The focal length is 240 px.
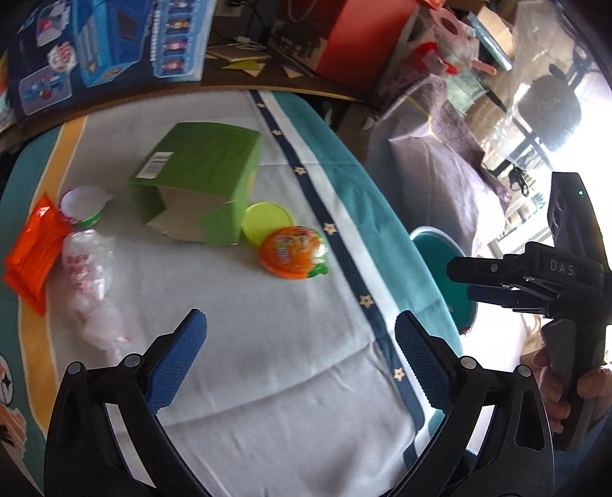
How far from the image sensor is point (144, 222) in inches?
7.72

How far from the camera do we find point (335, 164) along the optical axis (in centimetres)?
32.8

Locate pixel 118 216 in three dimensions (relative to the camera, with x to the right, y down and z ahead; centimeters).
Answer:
(-18.6, -3.3, 18.8)

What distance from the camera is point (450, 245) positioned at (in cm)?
43.7

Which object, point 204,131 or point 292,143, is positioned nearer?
point 204,131

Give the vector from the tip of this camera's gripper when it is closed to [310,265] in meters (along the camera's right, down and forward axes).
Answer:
(0.010, -0.019, 0.084)

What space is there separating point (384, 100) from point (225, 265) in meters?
0.634

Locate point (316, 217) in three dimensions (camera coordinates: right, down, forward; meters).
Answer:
(0.020, -0.035, 0.267)

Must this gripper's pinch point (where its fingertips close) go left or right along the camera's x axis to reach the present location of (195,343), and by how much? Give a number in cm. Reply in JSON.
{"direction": "left", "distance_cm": 4.8}

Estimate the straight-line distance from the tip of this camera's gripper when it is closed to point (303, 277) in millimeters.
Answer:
92

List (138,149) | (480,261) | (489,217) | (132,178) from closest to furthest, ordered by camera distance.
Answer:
(480,261) < (132,178) < (138,149) < (489,217)

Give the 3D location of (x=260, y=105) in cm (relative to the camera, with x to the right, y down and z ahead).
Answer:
(-6.8, -25.1, 35.7)

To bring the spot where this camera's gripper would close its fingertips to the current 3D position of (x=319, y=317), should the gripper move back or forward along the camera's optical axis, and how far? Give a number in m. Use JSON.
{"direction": "forward", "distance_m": 0.079}

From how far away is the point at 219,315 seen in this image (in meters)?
0.182

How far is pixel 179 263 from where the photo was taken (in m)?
0.191

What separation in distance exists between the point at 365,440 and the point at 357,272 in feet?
0.587

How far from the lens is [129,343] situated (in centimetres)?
14.3

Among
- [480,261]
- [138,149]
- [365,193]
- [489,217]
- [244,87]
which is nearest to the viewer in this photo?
[480,261]

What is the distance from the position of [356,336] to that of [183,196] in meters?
0.196

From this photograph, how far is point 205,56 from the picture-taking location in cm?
38.5

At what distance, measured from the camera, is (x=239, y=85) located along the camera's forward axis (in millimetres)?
348

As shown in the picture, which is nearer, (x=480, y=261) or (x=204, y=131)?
(x=480, y=261)

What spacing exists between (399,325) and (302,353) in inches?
4.34

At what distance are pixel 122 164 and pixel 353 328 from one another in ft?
1.071

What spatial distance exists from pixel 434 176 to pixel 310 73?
393mm

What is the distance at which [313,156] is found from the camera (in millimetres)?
320
